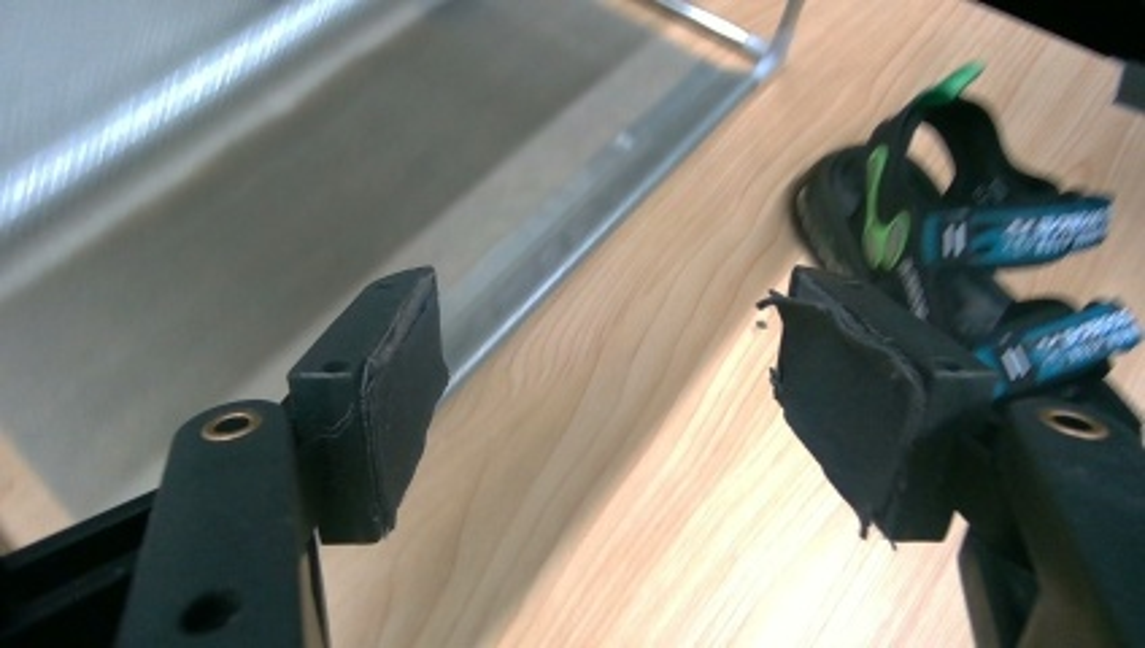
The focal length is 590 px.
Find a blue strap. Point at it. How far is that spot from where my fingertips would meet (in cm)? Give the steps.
Where the fingertips would meet: pixel (598, 298), depth ≈ 10.8 cm
Blue strap: pixel (987, 236), depth ≈ 22.5 cm
Ahead = object depth - fingertip depth = 22.5 - 10.8 = 11.7 cm
Right of the fingertips ≈ 15.6 cm
Down from the fingertips ≈ -3.0 cm
Distance = sqrt(ahead^2 + right^2 + down^2) = sqrt(11.7^2 + 15.6^2 + (-3.0)^2) = 19.7 cm
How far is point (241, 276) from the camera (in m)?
0.306
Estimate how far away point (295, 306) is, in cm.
29.8
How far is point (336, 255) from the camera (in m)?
0.313
